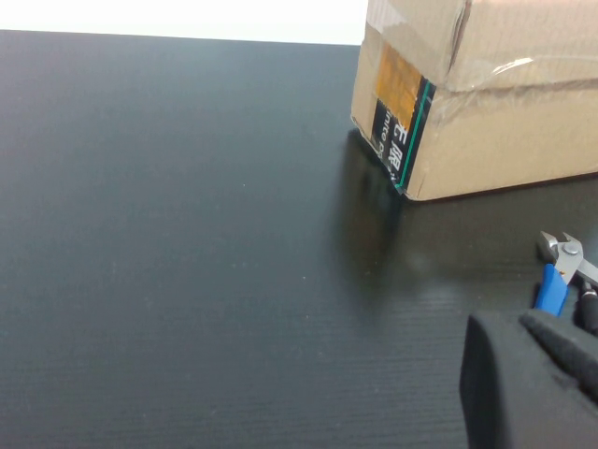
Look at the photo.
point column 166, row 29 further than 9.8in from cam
Yes
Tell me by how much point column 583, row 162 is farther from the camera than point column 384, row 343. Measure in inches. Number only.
4.1
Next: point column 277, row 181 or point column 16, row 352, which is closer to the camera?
point column 16, row 352
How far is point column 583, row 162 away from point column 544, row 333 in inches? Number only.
13.5
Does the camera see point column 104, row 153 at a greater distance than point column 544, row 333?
Yes
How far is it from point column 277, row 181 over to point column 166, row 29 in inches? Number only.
11.3
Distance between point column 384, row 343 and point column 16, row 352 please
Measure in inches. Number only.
7.2
